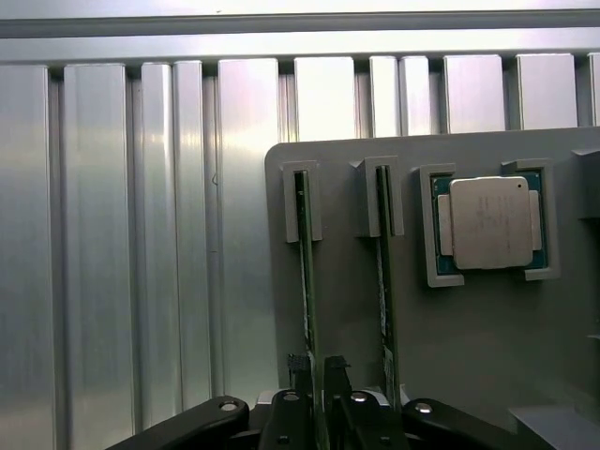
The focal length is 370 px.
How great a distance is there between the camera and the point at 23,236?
18.8cm

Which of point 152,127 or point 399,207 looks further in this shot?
point 152,127

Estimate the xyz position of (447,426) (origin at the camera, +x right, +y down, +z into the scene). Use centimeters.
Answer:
(3.6, 4.8, 8.9)

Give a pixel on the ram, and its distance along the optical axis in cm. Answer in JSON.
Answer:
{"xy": [307, 272], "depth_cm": 16.6}

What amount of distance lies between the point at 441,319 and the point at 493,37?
153mm

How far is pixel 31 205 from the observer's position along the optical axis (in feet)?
0.619

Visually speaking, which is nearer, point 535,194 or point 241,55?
point 535,194

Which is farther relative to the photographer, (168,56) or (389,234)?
(168,56)

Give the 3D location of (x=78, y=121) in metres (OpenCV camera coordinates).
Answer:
(-0.115, -0.056, 0.191)

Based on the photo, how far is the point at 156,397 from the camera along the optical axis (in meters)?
0.189

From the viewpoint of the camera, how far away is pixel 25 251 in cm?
18.8

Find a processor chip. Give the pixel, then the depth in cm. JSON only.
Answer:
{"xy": [489, 224], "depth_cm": 17.1}

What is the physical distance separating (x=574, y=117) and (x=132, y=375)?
27.1cm

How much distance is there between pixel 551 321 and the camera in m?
0.185

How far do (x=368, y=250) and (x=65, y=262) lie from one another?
15.6 cm

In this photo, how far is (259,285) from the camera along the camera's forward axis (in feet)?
0.619

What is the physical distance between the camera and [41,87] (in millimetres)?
191

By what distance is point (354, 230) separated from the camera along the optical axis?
18.3cm

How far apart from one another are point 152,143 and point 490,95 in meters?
0.182

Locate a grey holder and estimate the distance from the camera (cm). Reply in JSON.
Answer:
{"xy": [469, 348], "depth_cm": 18.3}
